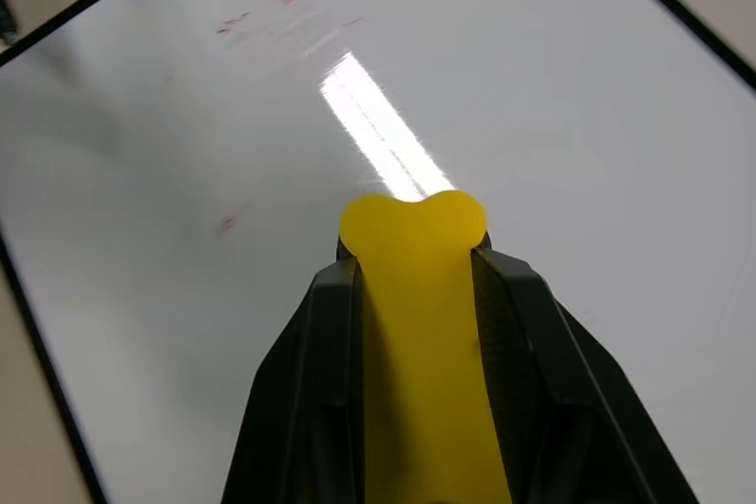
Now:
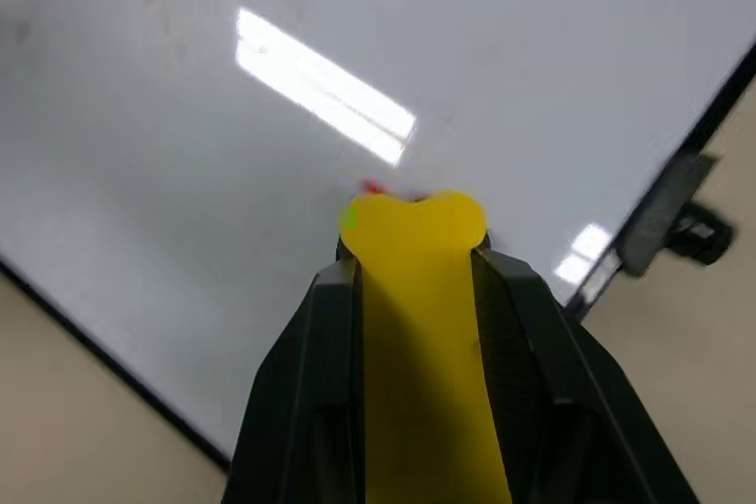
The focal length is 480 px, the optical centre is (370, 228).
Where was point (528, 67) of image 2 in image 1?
out of view
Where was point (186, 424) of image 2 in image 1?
out of view
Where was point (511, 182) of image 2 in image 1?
out of view
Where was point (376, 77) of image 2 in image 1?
hidden
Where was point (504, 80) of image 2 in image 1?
out of view
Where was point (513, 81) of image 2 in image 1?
out of view
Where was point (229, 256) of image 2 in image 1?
out of view
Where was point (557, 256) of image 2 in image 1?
out of view
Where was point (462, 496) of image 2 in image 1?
moved
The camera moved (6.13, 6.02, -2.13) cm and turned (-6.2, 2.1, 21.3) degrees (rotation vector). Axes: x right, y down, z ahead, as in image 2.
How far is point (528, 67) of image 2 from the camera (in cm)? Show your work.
In image 1: out of view, so can't triangulate
Estimated depth ≈ 12.9 cm
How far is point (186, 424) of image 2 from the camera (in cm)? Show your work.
In image 1: out of view, so can't triangulate
Estimated depth ≈ 13.6 cm
